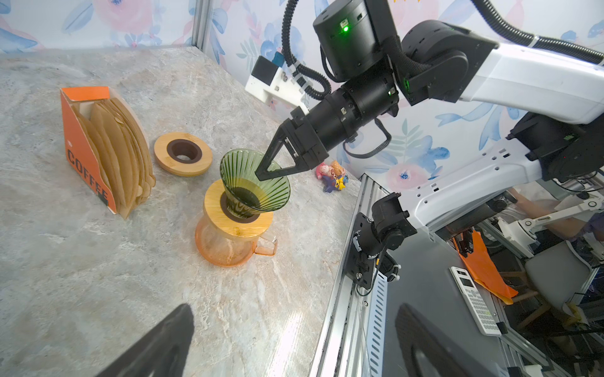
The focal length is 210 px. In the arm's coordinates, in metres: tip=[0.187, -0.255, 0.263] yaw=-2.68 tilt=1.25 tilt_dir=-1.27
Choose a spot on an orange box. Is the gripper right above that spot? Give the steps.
Orange box: at (82, 161)
Where the gripper would land: (203, 373)
Error right in the picture ≈ -0.228 m
Error up in the picture ≈ 0.211 m
Picture right, in the arm's axes = (cos(yaw), sin(yaw)) = (cos(-2.68), sin(-2.68)) = (-0.895, -0.445)
Picture up, in the arm's axes = (-sin(yaw), cos(yaw)) = (0.445, -0.895)
Move = error right × picture right + error up × picture up = -0.228 × (-0.895, -0.445) + 0.211 × (0.445, -0.895) = (0.298, -0.087) m
New position = tip + move = (0.187, -0.255) + (0.298, -0.087) = (0.485, -0.342) m
Distance to move = √(0.298² + (-0.087)²) = 0.310 m
Lined up (within 0.02 m)? 0.310 ≥ 0.02, so no
